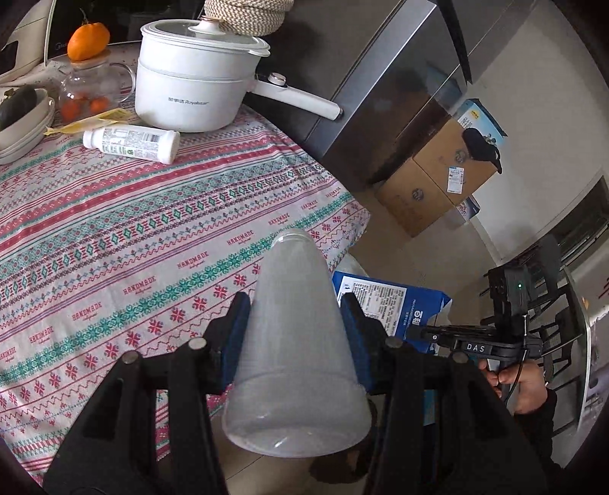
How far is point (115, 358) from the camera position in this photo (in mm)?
153

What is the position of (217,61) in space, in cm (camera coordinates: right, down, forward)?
(-10.9, -25.3, 24.8)

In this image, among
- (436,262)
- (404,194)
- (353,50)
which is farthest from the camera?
(436,262)

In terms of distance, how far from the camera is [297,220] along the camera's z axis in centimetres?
36.0

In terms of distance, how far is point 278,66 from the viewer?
543 mm

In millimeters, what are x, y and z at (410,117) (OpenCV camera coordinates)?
(415, -436, 681)

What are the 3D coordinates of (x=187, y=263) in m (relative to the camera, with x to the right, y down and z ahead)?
(-0.123, 0.027, 0.248)

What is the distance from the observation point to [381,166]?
3.250 ft

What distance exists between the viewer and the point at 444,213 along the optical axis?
988 millimetres

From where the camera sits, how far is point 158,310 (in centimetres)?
20.5

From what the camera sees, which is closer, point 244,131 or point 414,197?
point 244,131

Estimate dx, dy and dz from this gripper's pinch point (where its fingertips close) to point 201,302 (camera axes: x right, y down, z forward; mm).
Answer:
(-100, 32, 103)

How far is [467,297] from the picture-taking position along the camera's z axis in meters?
1.18

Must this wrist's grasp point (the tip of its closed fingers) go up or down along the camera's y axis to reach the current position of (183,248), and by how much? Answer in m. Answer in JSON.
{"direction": "up", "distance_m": 0.024}

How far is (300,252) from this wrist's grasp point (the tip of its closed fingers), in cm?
3.0

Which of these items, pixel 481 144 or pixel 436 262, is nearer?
pixel 481 144

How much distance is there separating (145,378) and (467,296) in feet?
5.45

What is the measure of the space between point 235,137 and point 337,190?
0.724ft

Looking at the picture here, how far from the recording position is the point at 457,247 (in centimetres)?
147.2

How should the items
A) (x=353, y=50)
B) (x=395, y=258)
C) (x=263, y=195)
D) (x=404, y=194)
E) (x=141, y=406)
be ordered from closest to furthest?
1. (x=141, y=406)
2. (x=263, y=195)
3. (x=353, y=50)
4. (x=395, y=258)
5. (x=404, y=194)

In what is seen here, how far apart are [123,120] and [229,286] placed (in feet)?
0.98

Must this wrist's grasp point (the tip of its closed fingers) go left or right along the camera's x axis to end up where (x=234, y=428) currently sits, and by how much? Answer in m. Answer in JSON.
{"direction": "left", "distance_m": 0.019}

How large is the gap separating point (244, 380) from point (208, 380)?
1.3cm

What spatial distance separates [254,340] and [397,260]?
3.359ft

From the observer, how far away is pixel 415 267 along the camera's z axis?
102.7 cm

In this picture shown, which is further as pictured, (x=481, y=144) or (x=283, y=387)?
(x=481, y=144)

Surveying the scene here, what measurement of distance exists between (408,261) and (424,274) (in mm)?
134
